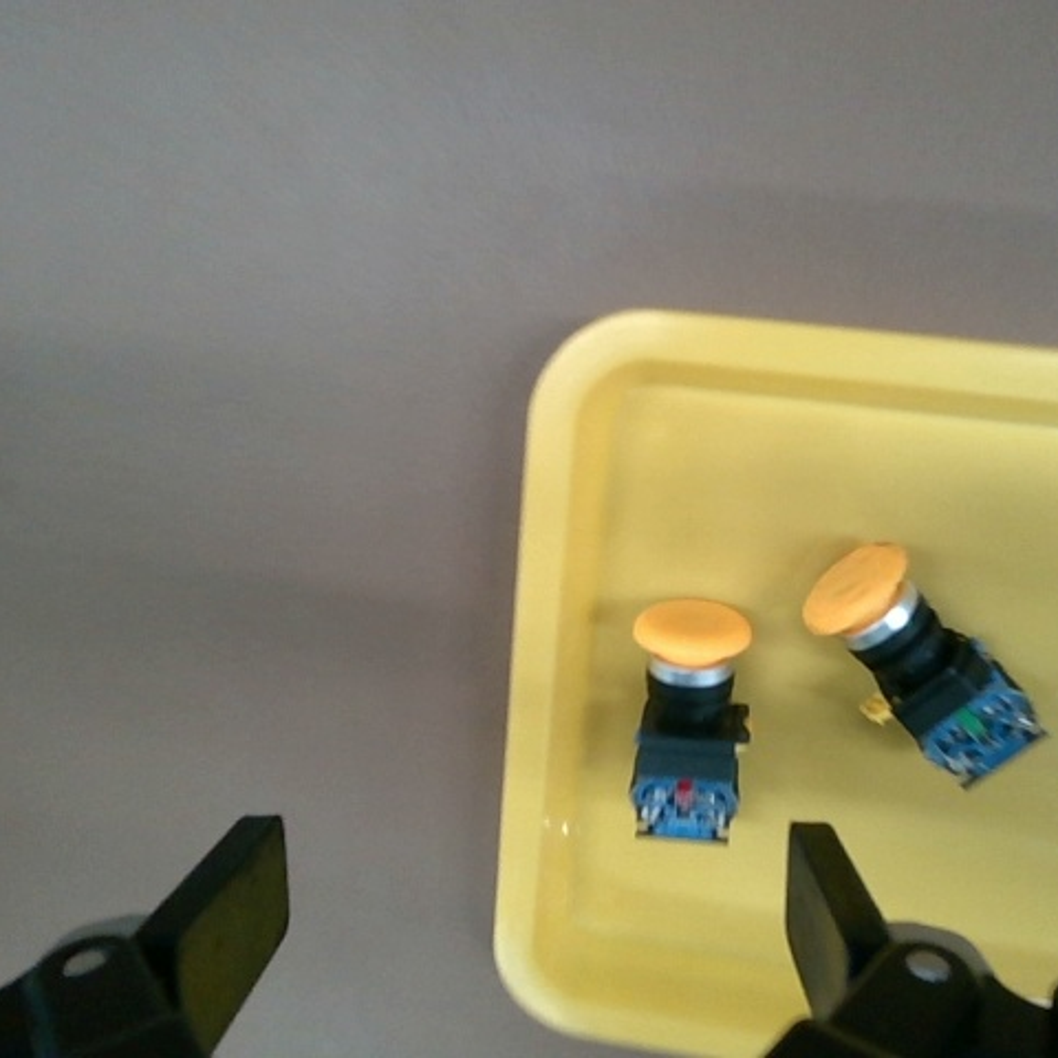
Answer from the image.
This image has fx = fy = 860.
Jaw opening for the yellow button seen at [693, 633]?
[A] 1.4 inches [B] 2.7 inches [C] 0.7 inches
[A] 1.4 inches
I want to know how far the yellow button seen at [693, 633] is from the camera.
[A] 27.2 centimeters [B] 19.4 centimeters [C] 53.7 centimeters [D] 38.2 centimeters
[A] 27.2 centimeters
